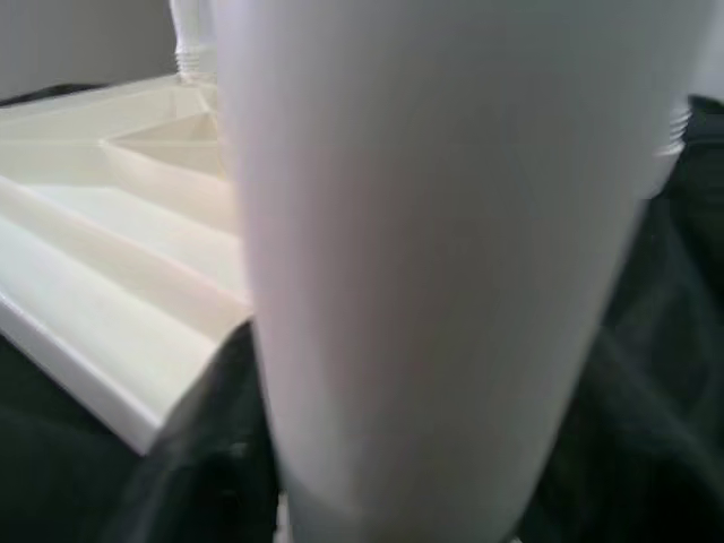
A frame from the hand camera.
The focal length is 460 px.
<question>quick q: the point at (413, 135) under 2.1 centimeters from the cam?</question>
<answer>No.</answer>
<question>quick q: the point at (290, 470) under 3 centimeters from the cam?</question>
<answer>No.</answer>
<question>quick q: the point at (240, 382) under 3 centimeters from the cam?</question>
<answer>No.</answer>
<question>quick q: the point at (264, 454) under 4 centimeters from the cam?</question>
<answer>No.</answer>
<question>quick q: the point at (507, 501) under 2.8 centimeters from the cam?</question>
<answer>No.</answer>
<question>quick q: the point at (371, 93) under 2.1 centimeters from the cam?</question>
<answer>No.</answer>
